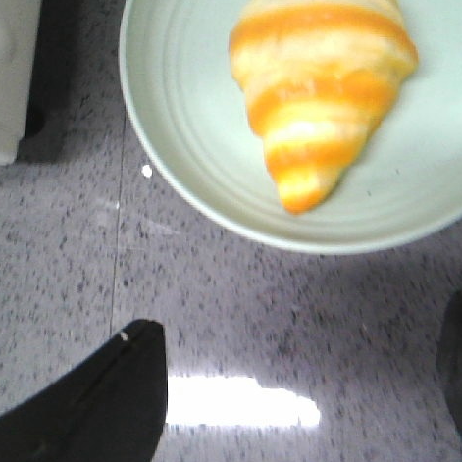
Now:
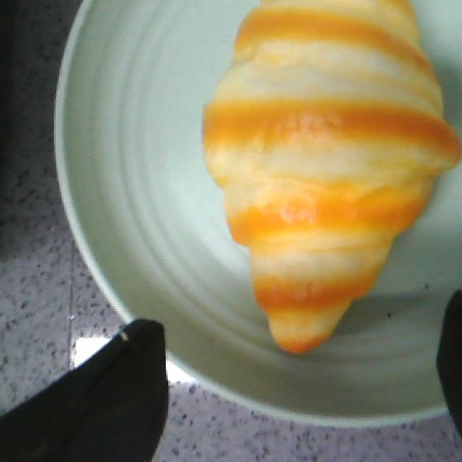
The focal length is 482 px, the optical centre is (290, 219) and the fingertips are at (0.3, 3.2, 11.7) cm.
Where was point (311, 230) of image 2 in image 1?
[310, 101]
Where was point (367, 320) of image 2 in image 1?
[352, 196]
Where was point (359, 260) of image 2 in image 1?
[345, 129]
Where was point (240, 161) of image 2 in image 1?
[259, 55]
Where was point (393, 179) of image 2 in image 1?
[368, 63]
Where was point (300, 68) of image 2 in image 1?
out of view
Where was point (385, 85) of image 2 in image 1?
out of view
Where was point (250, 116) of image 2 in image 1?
[266, 20]
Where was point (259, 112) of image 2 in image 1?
[273, 16]
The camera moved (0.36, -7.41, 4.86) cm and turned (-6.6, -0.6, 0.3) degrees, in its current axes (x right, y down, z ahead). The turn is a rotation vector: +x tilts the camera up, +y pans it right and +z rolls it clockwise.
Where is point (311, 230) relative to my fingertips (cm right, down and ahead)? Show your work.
In image 1: (310, 101)
Lens distortion: small
Corrected for the turn = (310, 101) rotated by (6.6, 0.6, -0.3) degrees = (315, 40)
Disparity in y = 40 - 230 = -190 px
Pixels from centre = 40 - 219 = -179 px
Depth = (focal length * move down - pixels from centre * move ahead) / disparity = (482 * (-7.41) - (-179) * 4.86) / (-190) = (-3571.62 - (-869.94)) / (-190) = -2701.68 / (-190) = 14.2 cm
Right of the camera = (x - centre x) * depth / focal length = (311 - 290) * 14.2 / 482 = 0.6 cm
Down from the camera = (y - centre y) * depth / focal length = (230 - 219) * 14.2 / 482 = 0.3 cm
Offset = (right, down, depth) - fingertips = (0.6, 0.3, 14.2) - (0.3, 3.2, 11.7) = (0.3, -2.9, 2.5) cm
Between the fingers? no
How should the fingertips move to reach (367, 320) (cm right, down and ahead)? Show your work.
In image 1: (352, 196)
Lens distortion: small
Corrected for the turn = (352, 196) rotated by (6.6, 0.6, -0.3) degrees = (358, 139)
Disparity in y = 139 - 320 = -181 px
Pixels from centre = 139 - 219 = -80 px
Depth = (focal length * move down - pixels from centre * move ahead) / disparity = (482 * (-7.41) - (-80) * 4.86) / (-181) = (-3571.62 - (-388.8)) / (-181) = -3182.82 / (-181) = 17.6 cm
Right of the camera = (x - centre x) * depth / focal length = (367 - 290) * 17.6 / 482 = 2.8 cm
Down from the camera = (y - centre y) * depth / focal length = (320 - 219) * 17.6 / 482 = 3.7 cm
Offset = (right, down, depth) - fingertips = (2.8, 3.7, 17.6) - (0.3, 3.2, 11.7) = (2.5, 0.5, 5.9) cm
Between the fingers? no
